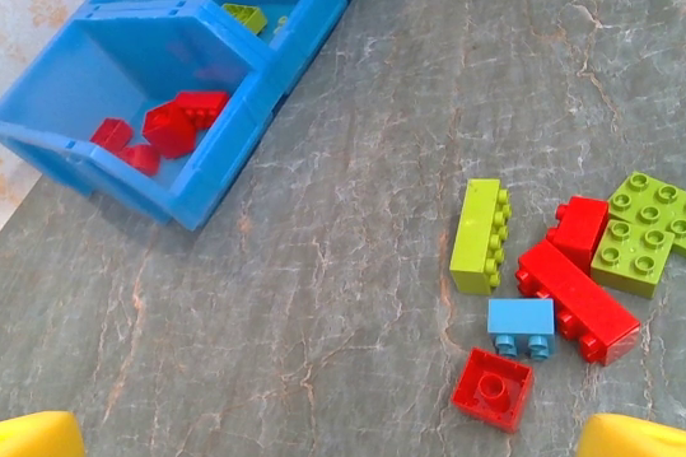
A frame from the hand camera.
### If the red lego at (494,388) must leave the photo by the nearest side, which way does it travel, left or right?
Right

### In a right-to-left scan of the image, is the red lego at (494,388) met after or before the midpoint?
Before

